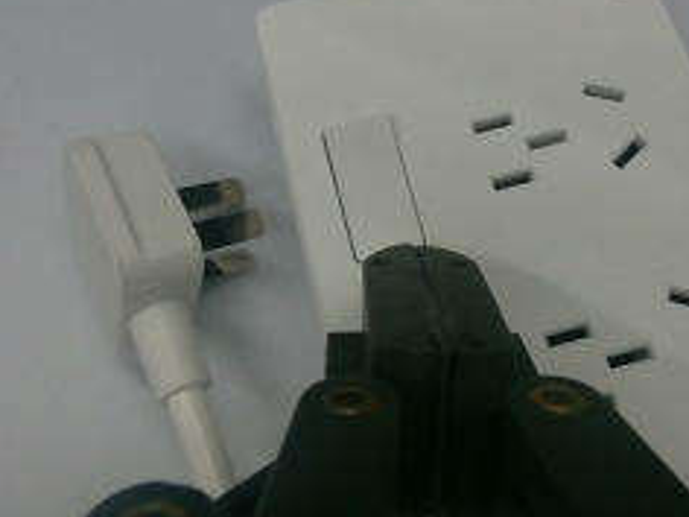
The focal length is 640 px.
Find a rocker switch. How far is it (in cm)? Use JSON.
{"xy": [369, 182], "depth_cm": 12.2}
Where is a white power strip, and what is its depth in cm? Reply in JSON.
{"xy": [556, 132], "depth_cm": 12.2}
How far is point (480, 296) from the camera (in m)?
0.08
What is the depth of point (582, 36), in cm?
12.8
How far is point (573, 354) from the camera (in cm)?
10.9
